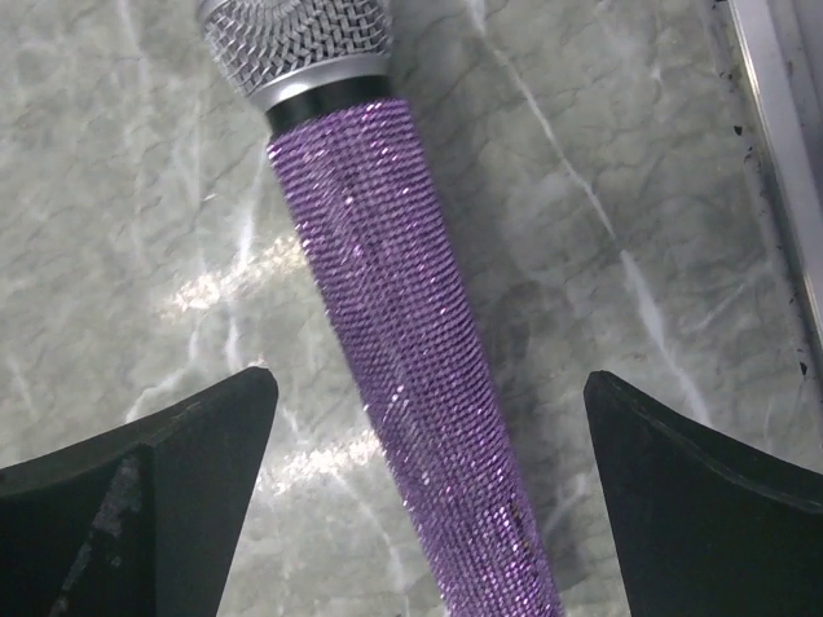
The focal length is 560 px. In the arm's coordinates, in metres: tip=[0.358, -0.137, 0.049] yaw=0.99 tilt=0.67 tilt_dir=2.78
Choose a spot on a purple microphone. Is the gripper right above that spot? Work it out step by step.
Purple microphone: at (302, 51)
Where the gripper would land: (430, 371)
Gap right in the image ≈ -0.029 m
Gap up in the image ≈ 0.082 m
Image right, in the arm's axes = (cos(yaw), sin(yaw)) = (cos(0.99), sin(0.99)) = (0.549, 0.836)
Image up, in the arm's axes = (-sin(yaw), cos(yaw)) = (-0.836, 0.549)
Move = gap right × image right + gap up × image up = -0.029 × (0.549, 0.836) + 0.082 × (-0.836, 0.549) = (-0.084, 0.021) m
Goal = tip + move = (0.358, -0.137) + (-0.084, 0.021) = (0.274, -0.116) m
Distance to move = √((-0.084)² + 0.021²) = 0.087 m
Lined up (within 0.02 m)? 0.087 ≥ 0.02, so no
